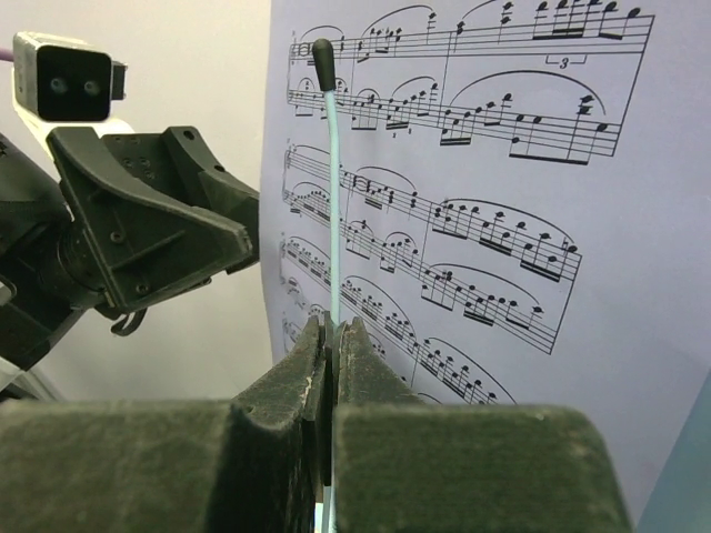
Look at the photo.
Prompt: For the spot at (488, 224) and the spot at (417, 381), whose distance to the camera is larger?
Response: The spot at (417, 381)

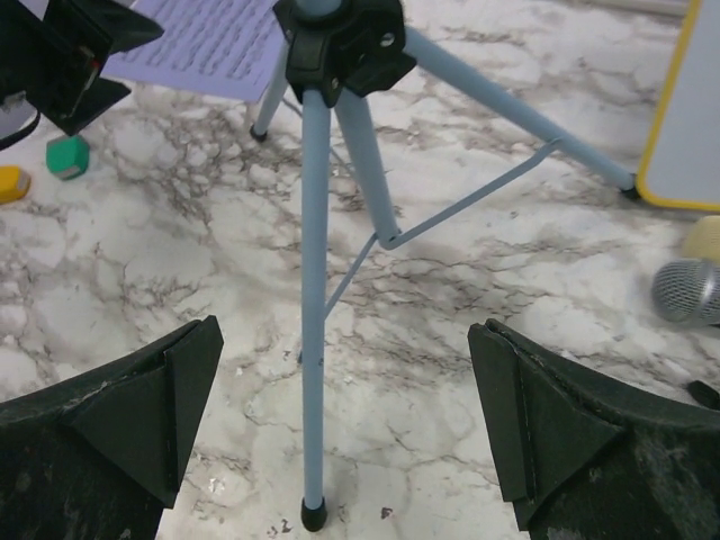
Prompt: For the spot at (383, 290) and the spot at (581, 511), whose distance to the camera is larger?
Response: The spot at (383, 290)

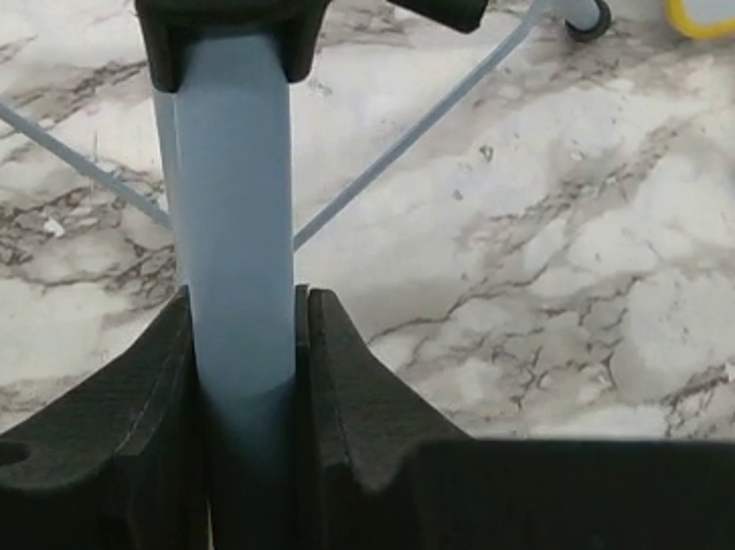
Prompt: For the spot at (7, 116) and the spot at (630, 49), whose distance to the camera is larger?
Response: The spot at (630, 49)

